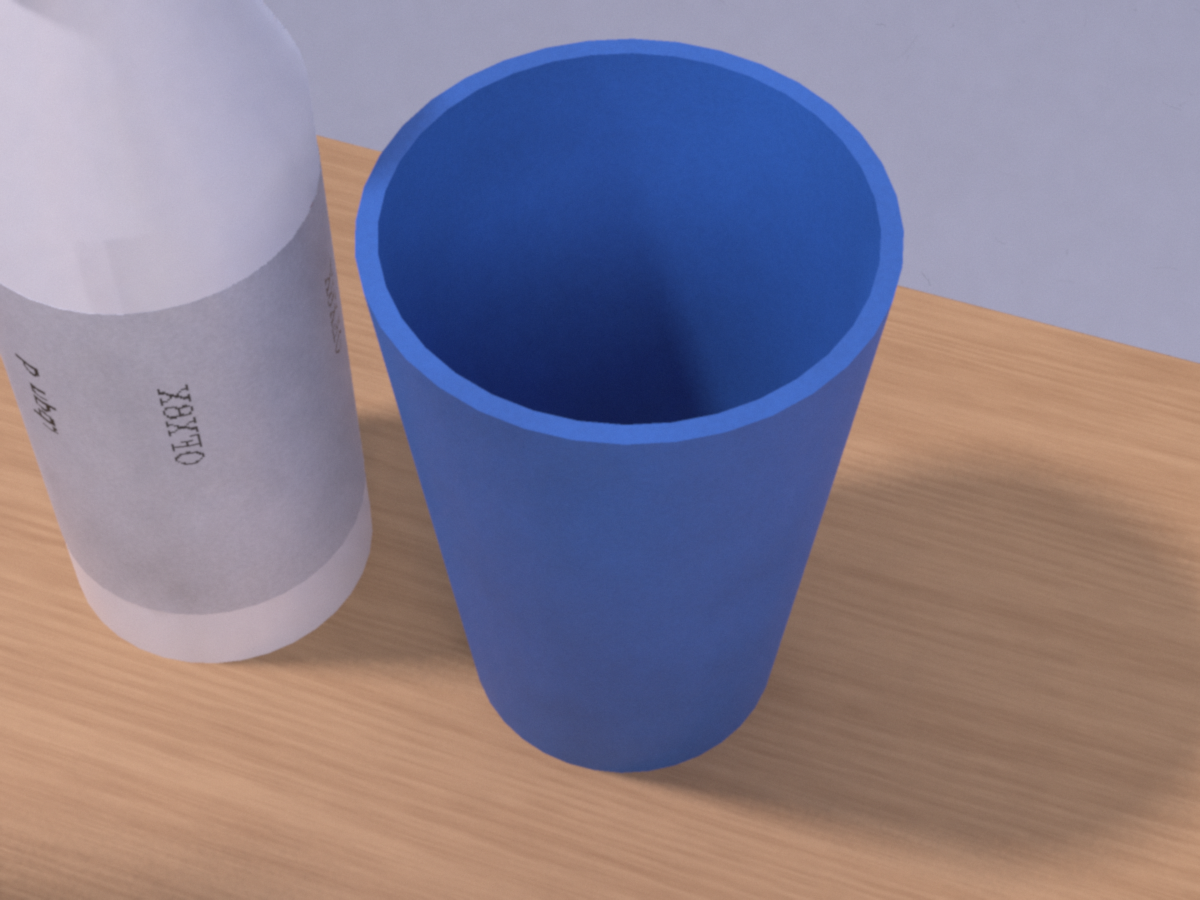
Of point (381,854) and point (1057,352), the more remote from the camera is point (1057,352).
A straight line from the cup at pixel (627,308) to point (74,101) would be 10.1 cm long.
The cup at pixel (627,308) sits 34.6 cm from the camera.
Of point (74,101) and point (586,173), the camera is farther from point (586,173).
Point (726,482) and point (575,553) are 2.5 cm apart.
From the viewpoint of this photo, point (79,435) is 32.3 cm away.
